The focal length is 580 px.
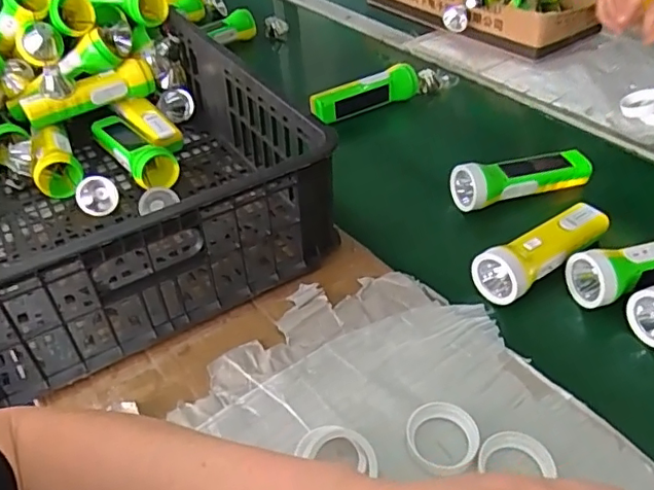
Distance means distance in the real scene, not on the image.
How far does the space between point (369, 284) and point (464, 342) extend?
0.108m

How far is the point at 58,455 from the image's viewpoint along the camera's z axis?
0.290 meters

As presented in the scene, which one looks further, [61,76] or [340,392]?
[61,76]

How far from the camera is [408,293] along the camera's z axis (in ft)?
1.805

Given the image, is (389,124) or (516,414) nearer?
(516,414)

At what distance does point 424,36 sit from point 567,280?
50.6 cm

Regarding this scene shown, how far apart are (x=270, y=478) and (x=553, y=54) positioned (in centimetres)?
77.2

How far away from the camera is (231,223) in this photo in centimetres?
61.7

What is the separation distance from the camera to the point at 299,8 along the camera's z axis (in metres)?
1.017

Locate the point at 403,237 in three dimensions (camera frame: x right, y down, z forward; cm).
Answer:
(8.9, -0.9, 67.1)

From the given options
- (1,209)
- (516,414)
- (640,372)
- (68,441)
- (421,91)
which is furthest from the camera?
(421,91)

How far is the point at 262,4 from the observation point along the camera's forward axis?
106.0 cm

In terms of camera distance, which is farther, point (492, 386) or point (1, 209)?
point (1, 209)

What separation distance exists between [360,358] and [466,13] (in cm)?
57.4

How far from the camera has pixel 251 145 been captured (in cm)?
68.5

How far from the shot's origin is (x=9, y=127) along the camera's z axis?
2.164 feet

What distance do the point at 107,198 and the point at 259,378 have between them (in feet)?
0.953

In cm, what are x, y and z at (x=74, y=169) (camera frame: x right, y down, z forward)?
(-27.5, -8.2, 63.1)

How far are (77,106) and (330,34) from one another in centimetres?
52.1

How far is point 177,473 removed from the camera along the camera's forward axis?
10.86 inches

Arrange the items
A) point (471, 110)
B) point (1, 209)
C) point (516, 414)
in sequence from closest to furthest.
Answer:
point (516, 414), point (1, 209), point (471, 110)

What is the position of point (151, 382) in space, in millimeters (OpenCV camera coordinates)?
(-148, 116, 488)

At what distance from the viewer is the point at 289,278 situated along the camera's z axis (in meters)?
0.565
